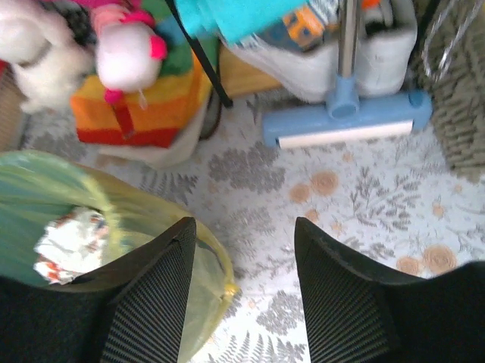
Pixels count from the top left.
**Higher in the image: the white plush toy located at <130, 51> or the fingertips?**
The white plush toy located at <130, 51>.

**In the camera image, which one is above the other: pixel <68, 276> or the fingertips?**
The fingertips.

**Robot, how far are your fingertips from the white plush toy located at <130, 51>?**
Approximately 41.6 cm.

